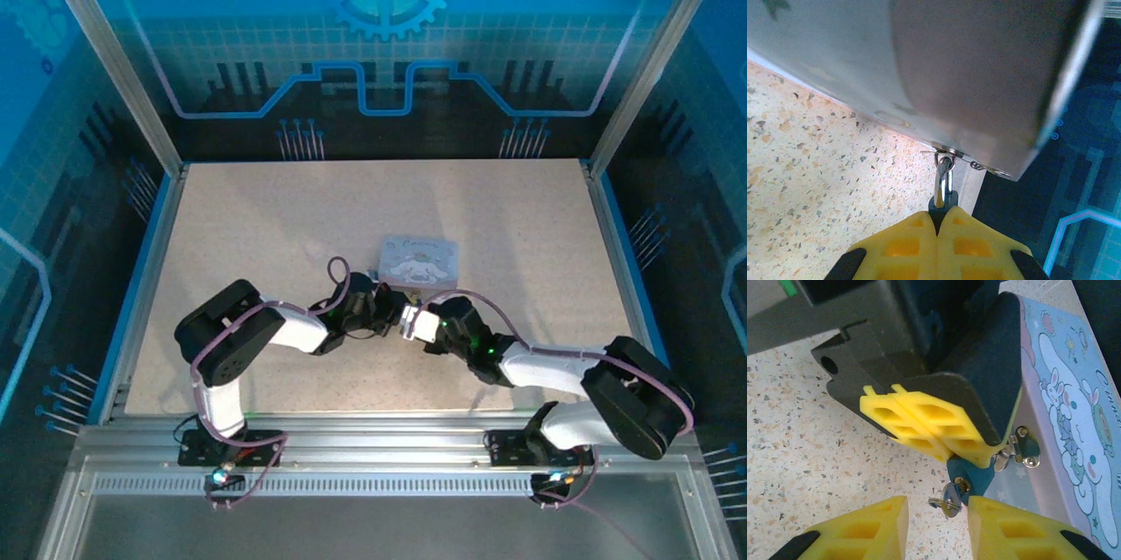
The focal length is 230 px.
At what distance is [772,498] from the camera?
10.6 centimetres

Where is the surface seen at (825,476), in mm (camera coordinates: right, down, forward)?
(-58, 29, 121)

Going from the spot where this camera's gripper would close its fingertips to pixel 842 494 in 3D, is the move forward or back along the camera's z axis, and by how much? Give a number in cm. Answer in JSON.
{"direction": "forward", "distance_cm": 3.1}

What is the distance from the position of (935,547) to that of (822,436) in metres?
0.098

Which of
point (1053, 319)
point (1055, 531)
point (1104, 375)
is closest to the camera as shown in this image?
point (1055, 531)

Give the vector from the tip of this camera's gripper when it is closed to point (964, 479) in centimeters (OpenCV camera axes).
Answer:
(1.1, -1.0, 0.3)

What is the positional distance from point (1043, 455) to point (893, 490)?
0.088 m

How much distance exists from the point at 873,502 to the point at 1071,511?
105mm

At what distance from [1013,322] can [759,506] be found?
0.130 m

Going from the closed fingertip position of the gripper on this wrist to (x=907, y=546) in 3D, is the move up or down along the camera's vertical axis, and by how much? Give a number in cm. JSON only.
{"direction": "down", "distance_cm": 4.0}

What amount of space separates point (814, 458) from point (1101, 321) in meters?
0.566

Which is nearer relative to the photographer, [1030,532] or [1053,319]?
[1030,532]

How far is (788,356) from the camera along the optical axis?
0.126 metres

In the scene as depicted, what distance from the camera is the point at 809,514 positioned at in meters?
0.113

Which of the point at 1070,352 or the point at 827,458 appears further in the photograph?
the point at 1070,352

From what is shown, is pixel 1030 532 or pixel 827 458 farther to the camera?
pixel 827 458

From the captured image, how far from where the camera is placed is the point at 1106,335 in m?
0.454

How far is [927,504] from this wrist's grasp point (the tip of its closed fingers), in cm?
6.1

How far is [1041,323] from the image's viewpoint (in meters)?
0.144

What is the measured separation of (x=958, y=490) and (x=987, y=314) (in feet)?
0.223

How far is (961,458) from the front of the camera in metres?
0.095

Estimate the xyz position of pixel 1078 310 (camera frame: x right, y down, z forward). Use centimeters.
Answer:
(27.4, -21.5, 43.3)

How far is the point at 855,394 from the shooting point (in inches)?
2.86

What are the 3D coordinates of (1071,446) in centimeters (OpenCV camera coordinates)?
(7.6, 1.4, 12.7)

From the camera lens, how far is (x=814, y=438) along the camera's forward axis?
0.403ft

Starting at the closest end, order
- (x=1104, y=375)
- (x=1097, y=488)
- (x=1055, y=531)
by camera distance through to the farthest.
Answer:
(x=1055, y=531), (x=1097, y=488), (x=1104, y=375)

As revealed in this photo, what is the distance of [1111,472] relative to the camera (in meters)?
0.148
